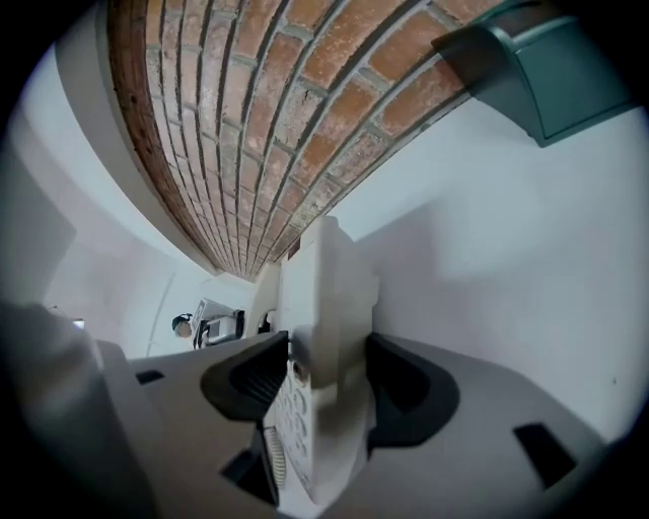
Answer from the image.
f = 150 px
Checking: how far is the surface at (266, 135) from my camera right now?
A: 0.126 meters
B: 0.228 meters
=> B
Find how much deeper the surface at (242, 214) is than the surface at (369, 149) in this image.
A: 0.440 meters
B: 0.294 meters
=> B
Which sits in front relative to the camera, the surface at (210, 178) or the surface at (231, 154)?
A: the surface at (210, 178)
B: the surface at (231, 154)
=> B
More than 0.3 meters between the camera and the surface at (446, 177)?
A: Yes
B: No
=> B
How far into the scene is the surface at (257, 234), counting from the camera?
A: 0.636 meters
B: 0.429 meters
=> A
